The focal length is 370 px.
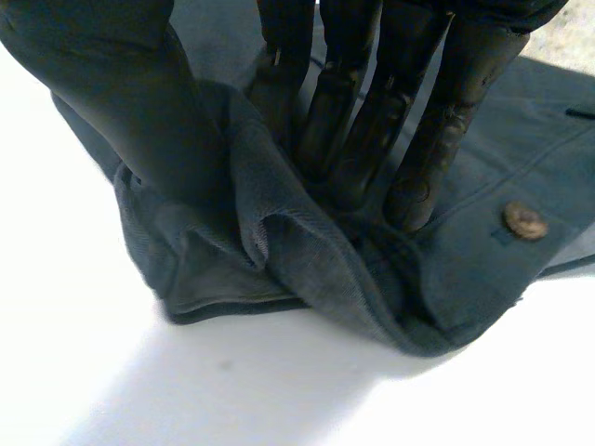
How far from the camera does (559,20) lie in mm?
574

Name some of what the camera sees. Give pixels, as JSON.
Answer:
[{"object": "small button", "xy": [523, 220]}, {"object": "cloth", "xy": [308, 251]}]
